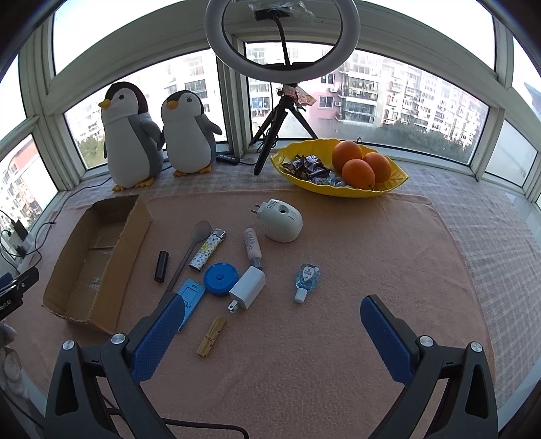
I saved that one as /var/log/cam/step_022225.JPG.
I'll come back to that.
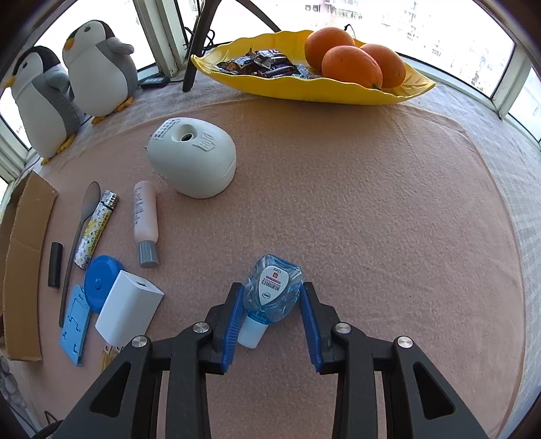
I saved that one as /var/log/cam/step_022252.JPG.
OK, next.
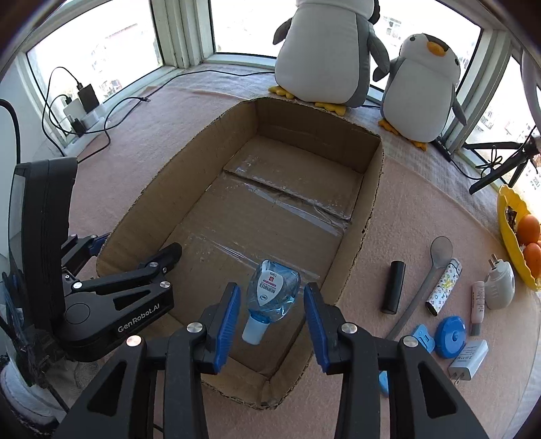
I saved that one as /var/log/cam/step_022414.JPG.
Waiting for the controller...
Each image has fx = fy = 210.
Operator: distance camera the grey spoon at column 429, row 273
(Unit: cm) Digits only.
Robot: 17.8
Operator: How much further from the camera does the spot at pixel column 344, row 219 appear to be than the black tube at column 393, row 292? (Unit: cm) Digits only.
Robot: 3.9
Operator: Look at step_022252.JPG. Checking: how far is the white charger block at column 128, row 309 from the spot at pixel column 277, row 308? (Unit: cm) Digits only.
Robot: 8.9
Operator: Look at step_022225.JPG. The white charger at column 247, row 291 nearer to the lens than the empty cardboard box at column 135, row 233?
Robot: Yes.
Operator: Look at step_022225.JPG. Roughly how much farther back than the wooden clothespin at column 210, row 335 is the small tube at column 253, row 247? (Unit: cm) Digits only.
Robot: 7.9
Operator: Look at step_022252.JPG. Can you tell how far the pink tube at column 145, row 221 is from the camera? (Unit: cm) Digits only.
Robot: 13.4
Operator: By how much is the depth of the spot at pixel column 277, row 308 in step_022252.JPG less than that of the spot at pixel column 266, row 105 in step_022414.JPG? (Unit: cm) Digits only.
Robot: 11.6
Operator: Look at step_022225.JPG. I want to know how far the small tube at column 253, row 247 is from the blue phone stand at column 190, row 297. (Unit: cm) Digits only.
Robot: 11.7
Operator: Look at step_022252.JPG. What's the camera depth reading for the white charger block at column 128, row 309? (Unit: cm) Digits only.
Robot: 9.8
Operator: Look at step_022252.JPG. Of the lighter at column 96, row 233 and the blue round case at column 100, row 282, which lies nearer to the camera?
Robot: blue round case
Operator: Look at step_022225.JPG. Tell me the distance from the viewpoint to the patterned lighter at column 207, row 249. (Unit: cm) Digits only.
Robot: 31.7
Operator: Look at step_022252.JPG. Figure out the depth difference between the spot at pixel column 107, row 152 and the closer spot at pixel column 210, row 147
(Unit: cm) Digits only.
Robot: 7.5
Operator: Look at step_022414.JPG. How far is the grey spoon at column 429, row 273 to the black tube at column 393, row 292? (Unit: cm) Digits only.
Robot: 6.3
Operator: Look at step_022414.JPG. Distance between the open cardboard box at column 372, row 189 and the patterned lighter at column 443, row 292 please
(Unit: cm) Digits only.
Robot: 14.5
